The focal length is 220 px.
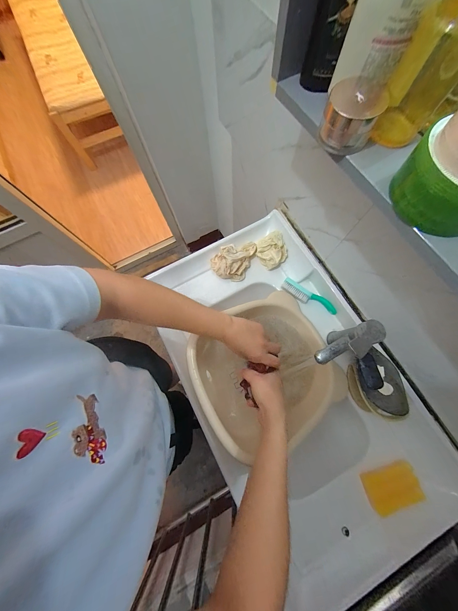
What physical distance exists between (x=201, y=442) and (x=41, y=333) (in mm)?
1281

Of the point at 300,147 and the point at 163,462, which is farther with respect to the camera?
the point at 300,147

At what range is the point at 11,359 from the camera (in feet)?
0.66

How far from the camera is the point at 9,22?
1347 mm

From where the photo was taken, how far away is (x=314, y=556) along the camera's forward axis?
461 mm

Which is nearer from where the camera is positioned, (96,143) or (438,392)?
(438,392)

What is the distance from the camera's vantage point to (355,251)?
455 mm

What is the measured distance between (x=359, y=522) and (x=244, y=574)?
14.39 inches

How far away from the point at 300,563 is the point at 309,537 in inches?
1.75

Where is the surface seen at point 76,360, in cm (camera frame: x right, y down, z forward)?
(-18.5, 6.5, 26.6)

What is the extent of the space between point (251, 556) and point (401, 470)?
1.355 ft

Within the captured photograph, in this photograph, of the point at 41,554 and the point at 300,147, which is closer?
the point at 41,554

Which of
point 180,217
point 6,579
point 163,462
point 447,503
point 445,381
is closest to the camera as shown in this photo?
point 6,579

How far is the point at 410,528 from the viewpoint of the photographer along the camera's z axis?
0.44m

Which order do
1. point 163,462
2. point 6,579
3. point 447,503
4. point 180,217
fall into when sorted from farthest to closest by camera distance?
1. point 180,217
2. point 447,503
3. point 163,462
4. point 6,579

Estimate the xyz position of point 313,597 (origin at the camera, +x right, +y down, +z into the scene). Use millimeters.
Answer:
(160, 552, 429)

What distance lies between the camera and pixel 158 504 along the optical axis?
11.09 inches

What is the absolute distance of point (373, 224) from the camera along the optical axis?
38.2 cm

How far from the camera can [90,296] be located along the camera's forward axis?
0.942 ft

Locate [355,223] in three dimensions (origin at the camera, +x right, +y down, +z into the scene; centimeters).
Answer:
(24.9, -16.4, 41.5)

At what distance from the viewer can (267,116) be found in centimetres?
59.9

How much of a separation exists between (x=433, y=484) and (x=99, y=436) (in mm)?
658

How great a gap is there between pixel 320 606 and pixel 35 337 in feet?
2.21
